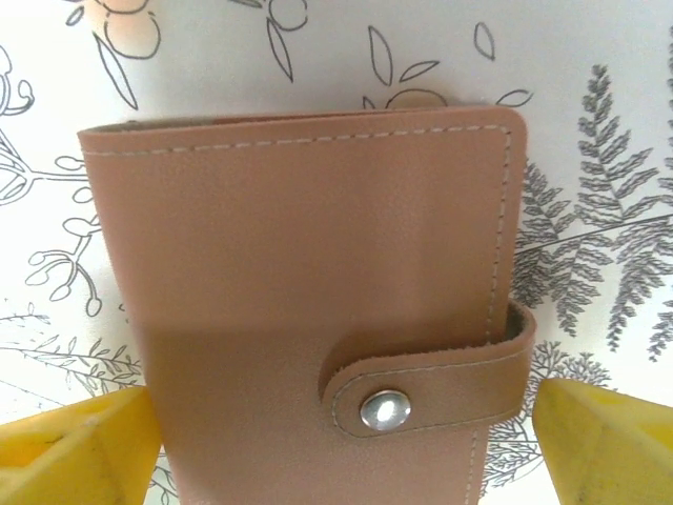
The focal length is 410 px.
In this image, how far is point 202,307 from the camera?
0.238ft

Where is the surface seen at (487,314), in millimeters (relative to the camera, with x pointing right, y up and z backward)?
(28, -12, -78)

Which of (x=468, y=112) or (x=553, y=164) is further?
(x=553, y=164)

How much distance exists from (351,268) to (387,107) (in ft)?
0.108

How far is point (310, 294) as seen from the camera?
7.3 cm

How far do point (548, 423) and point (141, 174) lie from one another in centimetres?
9.2

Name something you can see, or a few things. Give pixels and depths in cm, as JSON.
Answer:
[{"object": "metal snap", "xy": [385, 410], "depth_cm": 7.7}, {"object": "card holder", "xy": [315, 305], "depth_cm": 7.4}]

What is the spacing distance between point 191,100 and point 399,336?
0.196ft

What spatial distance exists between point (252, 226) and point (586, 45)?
7.1 cm

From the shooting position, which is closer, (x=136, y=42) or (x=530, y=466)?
(x=136, y=42)

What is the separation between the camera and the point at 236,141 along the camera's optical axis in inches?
2.47

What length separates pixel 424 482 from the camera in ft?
0.306

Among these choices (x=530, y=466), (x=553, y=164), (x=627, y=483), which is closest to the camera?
(x=627, y=483)

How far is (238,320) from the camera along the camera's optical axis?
7.4 cm

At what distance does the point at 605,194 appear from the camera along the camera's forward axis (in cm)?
8.8

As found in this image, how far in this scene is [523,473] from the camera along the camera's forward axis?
0.395 feet

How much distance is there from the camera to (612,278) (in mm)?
96

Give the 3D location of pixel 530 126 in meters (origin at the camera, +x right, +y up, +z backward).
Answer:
(0.038, 0.026, -0.082)
